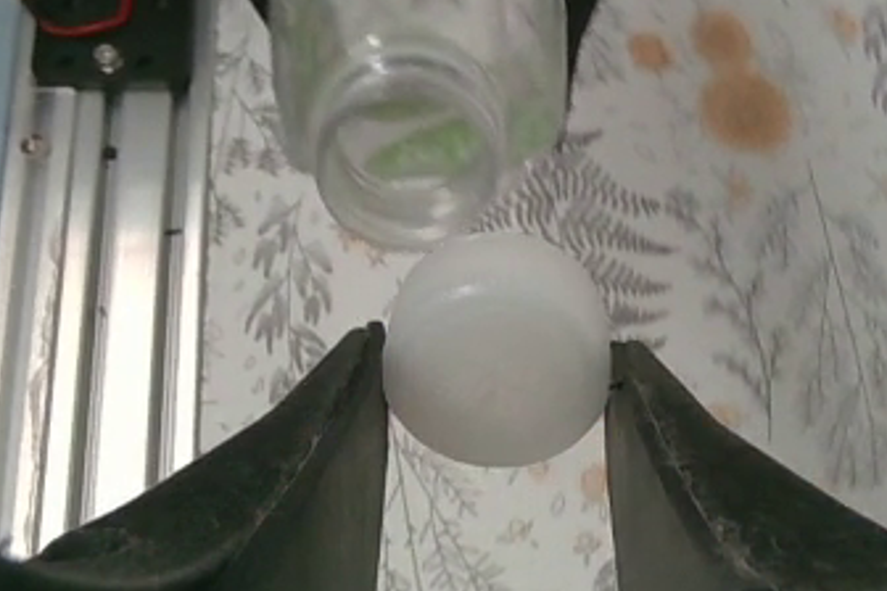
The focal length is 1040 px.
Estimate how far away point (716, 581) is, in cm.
7.1
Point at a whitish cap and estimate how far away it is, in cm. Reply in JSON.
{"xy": [497, 352], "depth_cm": 13.8}
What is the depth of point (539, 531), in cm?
42.4
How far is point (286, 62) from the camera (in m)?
0.203
